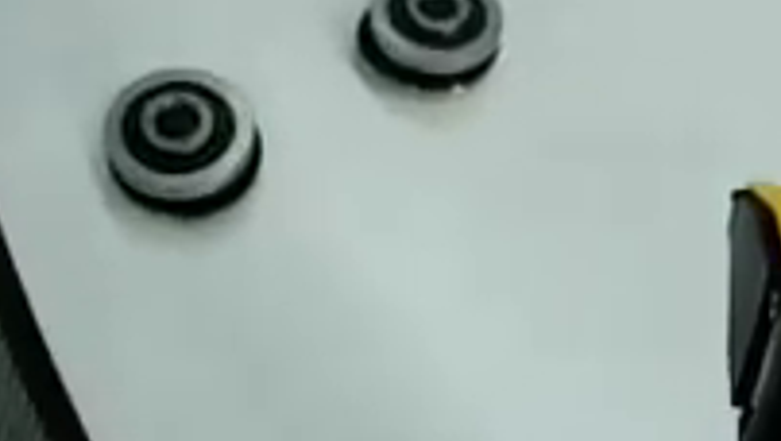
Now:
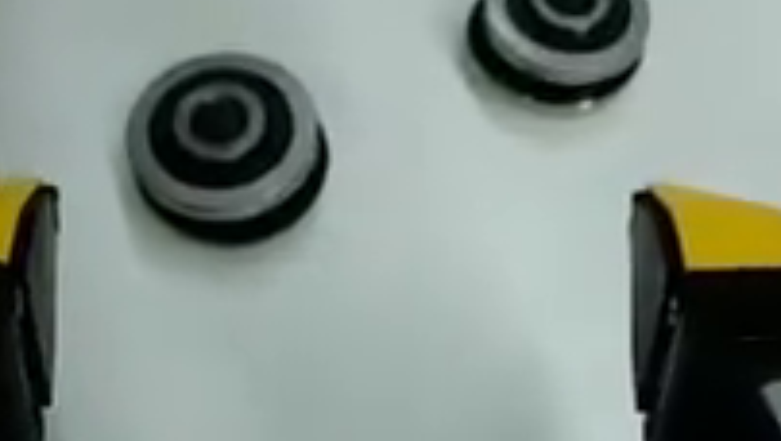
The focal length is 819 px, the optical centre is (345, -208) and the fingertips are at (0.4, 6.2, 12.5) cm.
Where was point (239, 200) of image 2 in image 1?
[197, 182]
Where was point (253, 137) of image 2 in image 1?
[205, 132]
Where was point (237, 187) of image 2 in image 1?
[195, 172]
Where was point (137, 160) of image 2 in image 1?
[112, 154]
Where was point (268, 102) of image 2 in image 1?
[214, 105]
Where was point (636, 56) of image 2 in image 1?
[494, 48]
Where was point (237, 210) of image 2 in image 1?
[196, 190]
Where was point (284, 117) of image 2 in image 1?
[227, 116]
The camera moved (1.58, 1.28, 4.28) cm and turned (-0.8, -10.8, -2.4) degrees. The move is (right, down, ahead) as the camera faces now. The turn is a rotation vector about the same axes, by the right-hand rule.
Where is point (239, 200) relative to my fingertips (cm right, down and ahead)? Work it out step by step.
In image 1: (197, 182)
Lens distortion: too large to triangulate
Depth by eye ≈ 14.8 cm
Right of the camera ≈ -2.1 cm
Down from the camera ≈ 8.1 cm
Offset = (right, down, depth) - fingertips = (-2.1, 8.1, 14.8) - (0.4, 6.2, 12.5) = (-2.5, 1.9, 2.3) cm
Would the fingertips close on that exact spot? no
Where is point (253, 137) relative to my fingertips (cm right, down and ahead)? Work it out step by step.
In image 1: (205, 132)
Lens distortion: too large to triangulate
Depth by eye ≈ 15.9 cm
Right of the camera ≈ -1.9 cm
Down from the camera ≈ 7.2 cm
Offset = (right, down, depth) - fingertips = (-1.9, 7.2, 15.9) - (0.4, 6.2, 12.5) = (-2.3, 1.0, 3.4) cm
Would the fingertips close on that exact spot? no
